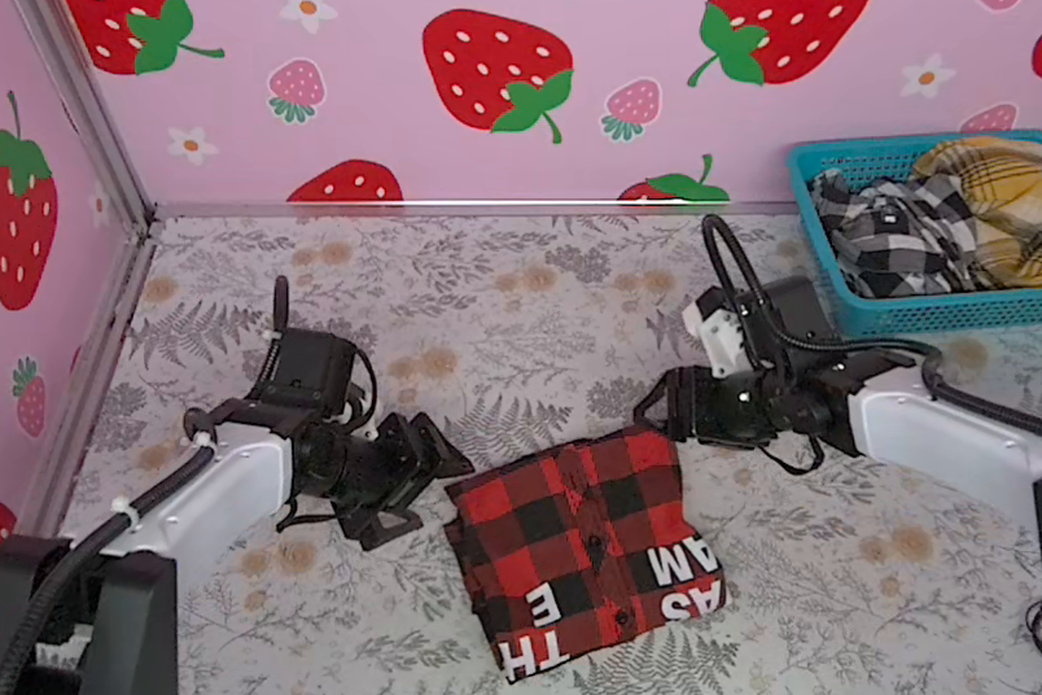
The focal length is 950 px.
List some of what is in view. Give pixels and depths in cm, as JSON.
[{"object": "yellow plaid shirt", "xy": [1032, 210], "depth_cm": 108.6}, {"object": "white black plaid shirt", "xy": [922, 218], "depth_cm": 110.1}, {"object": "teal plastic basket", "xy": [1012, 226], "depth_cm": 110.0}]
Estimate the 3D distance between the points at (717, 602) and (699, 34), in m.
0.620
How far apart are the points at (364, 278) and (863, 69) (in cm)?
64.7
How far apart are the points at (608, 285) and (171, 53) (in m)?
0.577
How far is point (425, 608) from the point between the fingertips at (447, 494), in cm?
11.3
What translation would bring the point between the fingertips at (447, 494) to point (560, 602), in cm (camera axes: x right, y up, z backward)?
10.6, -8.7, 4.8
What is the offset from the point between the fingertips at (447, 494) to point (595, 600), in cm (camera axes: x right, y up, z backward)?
13.7, -8.6, 4.8
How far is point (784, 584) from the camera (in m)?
0.917
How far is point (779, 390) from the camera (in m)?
0.788
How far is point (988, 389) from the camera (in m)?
1.068
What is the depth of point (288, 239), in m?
1.202
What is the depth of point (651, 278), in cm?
117.4
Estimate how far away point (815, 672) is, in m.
0.863
